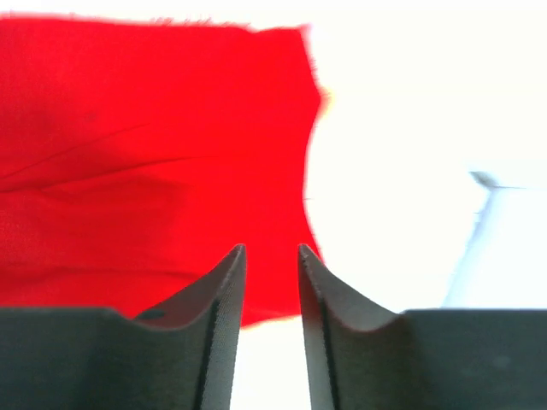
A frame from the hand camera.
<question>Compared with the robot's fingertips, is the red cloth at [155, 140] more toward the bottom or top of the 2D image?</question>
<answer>top</answer>
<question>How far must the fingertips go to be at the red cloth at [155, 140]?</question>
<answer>14.1 centimetres</answer>
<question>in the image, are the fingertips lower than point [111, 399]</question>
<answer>no</answer>
